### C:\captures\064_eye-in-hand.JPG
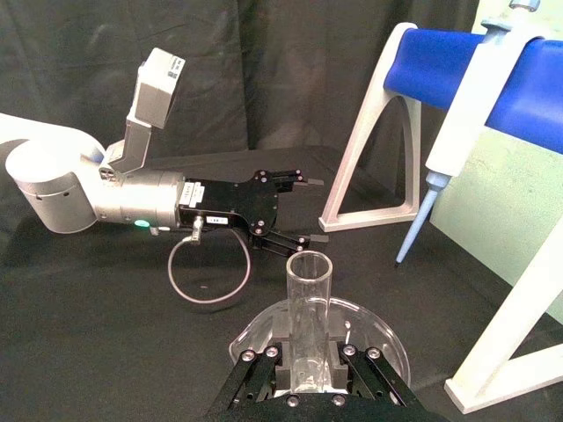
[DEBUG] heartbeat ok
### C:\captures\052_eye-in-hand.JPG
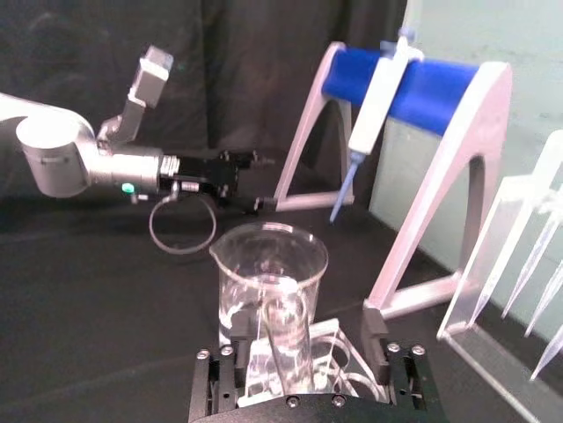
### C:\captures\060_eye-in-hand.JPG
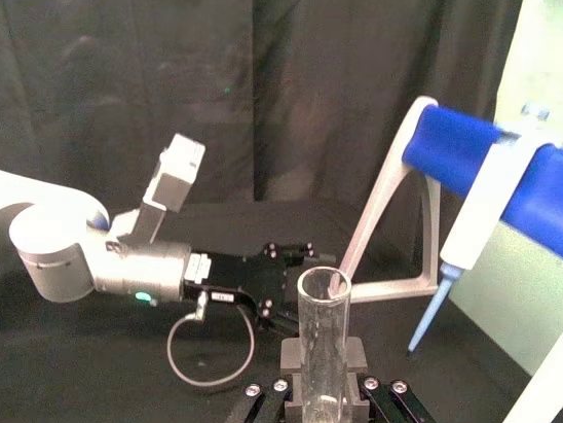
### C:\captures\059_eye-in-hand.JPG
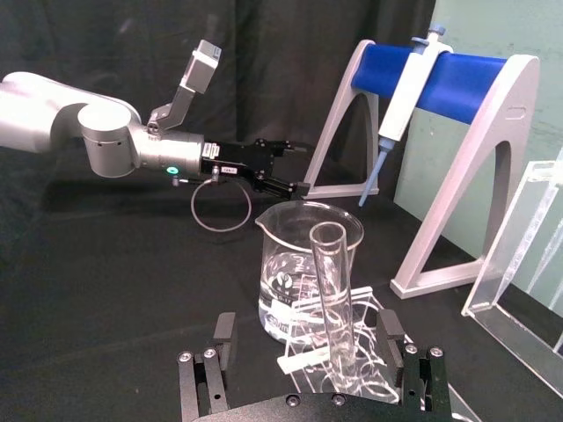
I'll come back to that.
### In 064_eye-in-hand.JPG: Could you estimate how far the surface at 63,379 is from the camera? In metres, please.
0.303 meters

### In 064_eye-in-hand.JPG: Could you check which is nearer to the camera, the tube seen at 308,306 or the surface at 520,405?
The tube seen at 308,306

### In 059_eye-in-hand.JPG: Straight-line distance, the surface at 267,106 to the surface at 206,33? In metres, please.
0.227 meters

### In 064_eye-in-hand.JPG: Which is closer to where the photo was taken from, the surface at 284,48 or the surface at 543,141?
The surface at 543,141

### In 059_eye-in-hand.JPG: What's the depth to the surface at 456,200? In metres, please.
0.369 meters

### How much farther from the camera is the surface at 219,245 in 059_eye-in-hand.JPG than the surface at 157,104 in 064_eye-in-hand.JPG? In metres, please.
0.237 meters

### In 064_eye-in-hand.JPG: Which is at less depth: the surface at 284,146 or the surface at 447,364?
The surface at 447,364

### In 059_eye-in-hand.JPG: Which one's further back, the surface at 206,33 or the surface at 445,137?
The surface at 445,137

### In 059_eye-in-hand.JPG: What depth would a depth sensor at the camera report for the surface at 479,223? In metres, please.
0.842 meters

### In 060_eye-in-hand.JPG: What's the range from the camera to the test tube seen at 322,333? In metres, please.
0.130 meters

